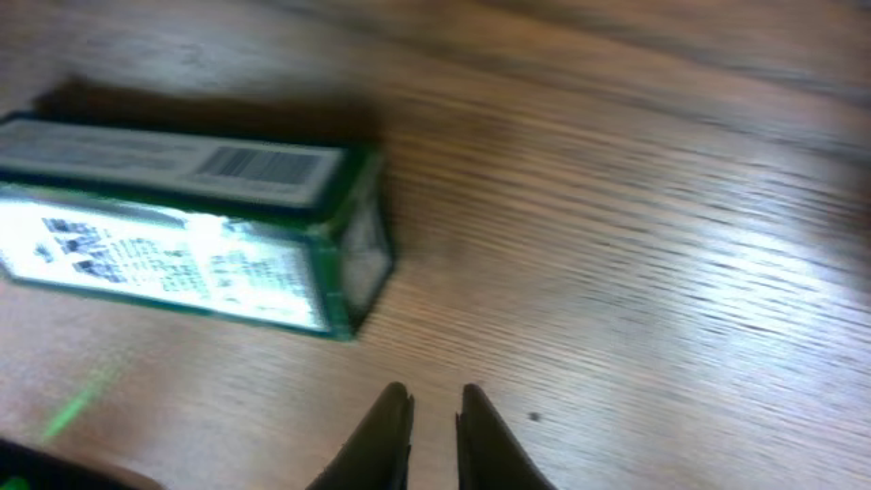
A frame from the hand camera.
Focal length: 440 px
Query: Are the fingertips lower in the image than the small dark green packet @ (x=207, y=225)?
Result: yes
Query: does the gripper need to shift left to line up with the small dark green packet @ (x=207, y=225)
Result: yes
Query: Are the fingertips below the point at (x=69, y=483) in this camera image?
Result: no
